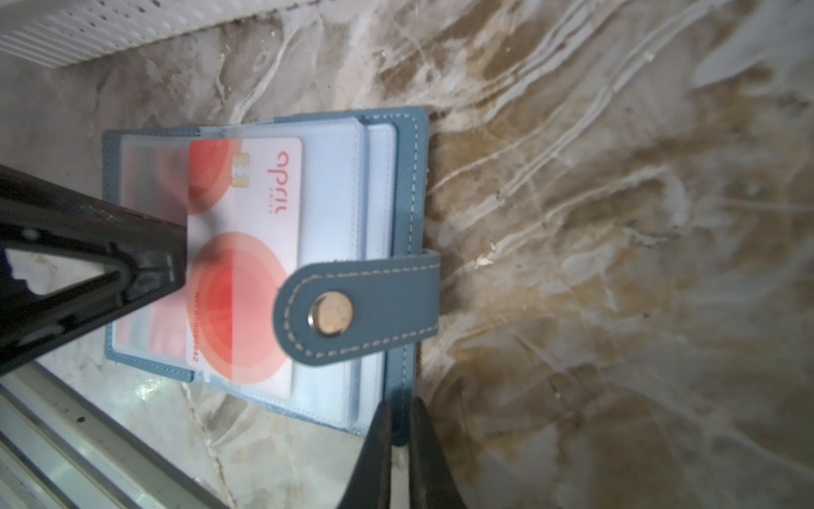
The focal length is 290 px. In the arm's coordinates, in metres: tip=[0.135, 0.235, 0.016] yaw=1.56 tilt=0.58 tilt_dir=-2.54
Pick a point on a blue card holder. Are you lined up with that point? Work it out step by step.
Blue card holder: at (391, 287)
Spot straight below the gripper: (402, 408)
Offset right in the image ~ 0.007 m (measured in the arm's xy plane; from this camera angle, the point appears left of the landing spot)
Offset up in the image ~ 0.042 m
Image right, in the arm's axes = (cos(yaw), sin(yaw)) = (cos(1.56), sin(1.56)) = (0.011, 1.000)
Image up, in the arm's axes = (-sin(yaw), cos(yaw)) = (-1.000, 0.011)
Move = offset right * image right + offset up * image up = 0.007 * (0.011, 1.000) + 0.042 * (-1.000, 0.011) = (-0.042, 0.007) m
New position = tip + move = (0.135, 0.235) + (-0.042, 0.007) = (0.093, 0.242) m
Distance to move = sqrt((-0.042)**2 + 0.007**2) = 0.043 m
Lined up (within 0.02 m)? 0.043 >= 0.02, so no
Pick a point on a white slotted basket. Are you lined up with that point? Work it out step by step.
White slotted basket: at (117, 29)
Spot straight below the gripper: (402, 408)
Offset right in the image ~ -0.123 m
Offset up in the image ~ 0.141 m
Image right, in the arm's axes = (cos(yaw), sin(yaw)) = (cos(1.56), sin(1.56)) = (0.011, 1.000)
Image up, in the arm's axes = (-sin(yaw), cos(yaw)) = (-1.000, 0.011)
Move = offset right * image right + offset up * image up = -0.123 * (0.011, 1.000) + 0.141 * (-1.000, 0.011) = (-0.142, -0.121) m
New position = tip + move = (0.135, 0.235) + (-0.142, -0.121) = (-0.007, 0.114) m
Distance to move = sqrt((-0.142)**2 + (-0.121)**2) = 0.187 m
Lined up (within 0.02 m)? 0.187 >= 0.02, so no
